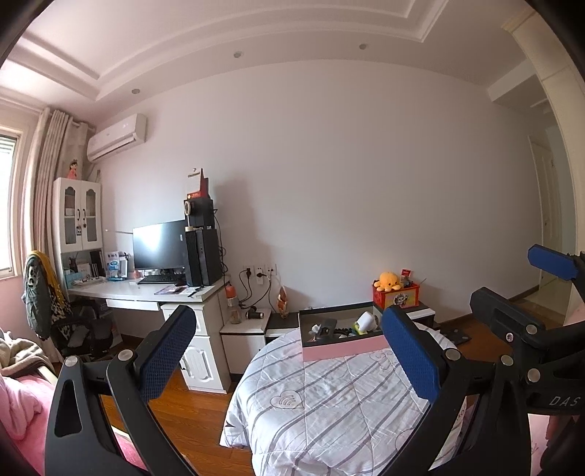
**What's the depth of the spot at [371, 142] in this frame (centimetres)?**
roughly 161.6 centimetres

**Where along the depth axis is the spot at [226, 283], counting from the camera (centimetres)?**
roughly 163.3 centimetres

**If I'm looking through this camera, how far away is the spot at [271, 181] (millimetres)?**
roughly 1668 millimetres

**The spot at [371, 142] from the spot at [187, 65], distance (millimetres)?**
roughly 1744 millimetres

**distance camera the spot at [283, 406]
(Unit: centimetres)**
roughly 36.4 centimetres

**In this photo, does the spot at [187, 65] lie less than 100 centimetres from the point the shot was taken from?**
no

